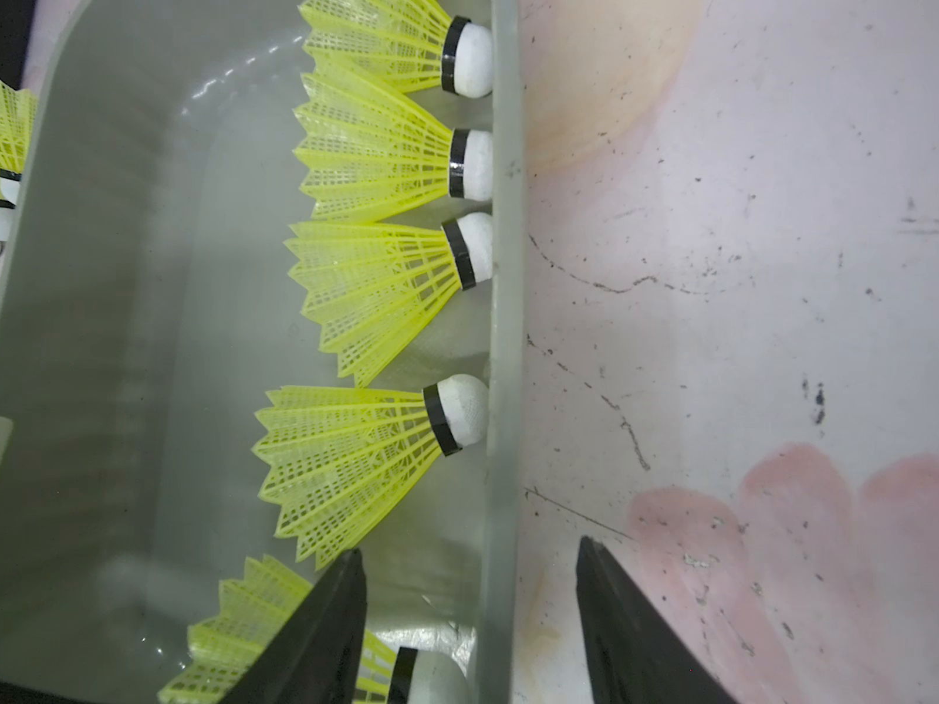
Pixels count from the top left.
**Question:** What left-right shift would put the TCP in line with the shuttlecock at x=420, y=47 in centimetres? Digits only. Use signs: + is right.
**Answer:** -2.2

**Question:** What's the along-axis gap between the gripper tips and the shuttlecock at x=420, y=47 in centimetres? Digits only.
**Answer:** 13.7

**Question:** camera view, up or down, to get the fingers pointed at the shuttlecock at x=420, y=47
**Answer:** up

